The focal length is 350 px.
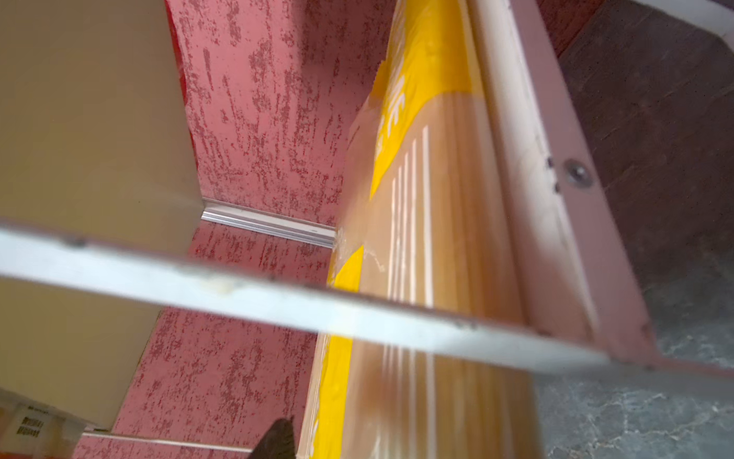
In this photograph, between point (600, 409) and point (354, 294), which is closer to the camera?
point (354, 294)

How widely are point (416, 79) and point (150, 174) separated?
211mm

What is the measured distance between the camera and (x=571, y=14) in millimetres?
346

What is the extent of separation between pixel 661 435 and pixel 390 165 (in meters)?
0.213

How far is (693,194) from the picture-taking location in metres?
0.200

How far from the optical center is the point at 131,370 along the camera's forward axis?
0.278 meters

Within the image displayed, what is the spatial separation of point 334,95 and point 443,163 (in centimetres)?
41.7

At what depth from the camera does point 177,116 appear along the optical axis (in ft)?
0.903

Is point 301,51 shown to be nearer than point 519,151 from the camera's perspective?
No

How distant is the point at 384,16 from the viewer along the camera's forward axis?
1.232 ft

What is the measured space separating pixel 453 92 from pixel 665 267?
19.6cm

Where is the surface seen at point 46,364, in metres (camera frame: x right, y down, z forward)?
(-0.158, 0.062, 0.179)

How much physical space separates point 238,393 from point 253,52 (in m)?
0.534

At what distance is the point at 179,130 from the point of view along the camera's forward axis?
283 mm

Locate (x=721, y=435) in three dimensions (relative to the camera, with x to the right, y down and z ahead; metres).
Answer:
(0.172, 0.093, 0.163)

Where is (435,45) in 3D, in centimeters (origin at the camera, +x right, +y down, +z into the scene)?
(2.4, -5.9, 12.1)

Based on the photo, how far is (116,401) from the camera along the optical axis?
0.861 feet

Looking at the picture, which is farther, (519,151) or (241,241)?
(241,241)

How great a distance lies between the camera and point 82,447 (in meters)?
0.571

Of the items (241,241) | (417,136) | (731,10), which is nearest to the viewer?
(417,136)

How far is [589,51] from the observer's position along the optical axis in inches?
12.45

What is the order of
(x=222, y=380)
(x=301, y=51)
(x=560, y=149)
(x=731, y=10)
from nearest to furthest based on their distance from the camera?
1. (x=560, y=149)
2. (x=731, y=10)
3. (x=301, y=51)
4. (x=222, y=380)

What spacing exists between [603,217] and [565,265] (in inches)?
0.58
